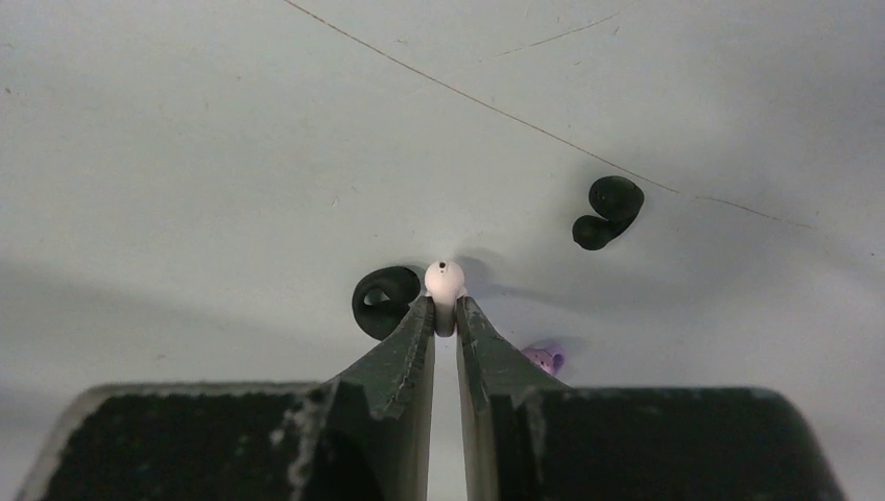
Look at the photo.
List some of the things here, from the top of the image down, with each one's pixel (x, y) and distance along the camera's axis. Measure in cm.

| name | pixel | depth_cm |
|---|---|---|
| black curved object | [617, 199] | 14.6 |
| black curved object | [401, 286] | 14.9 |

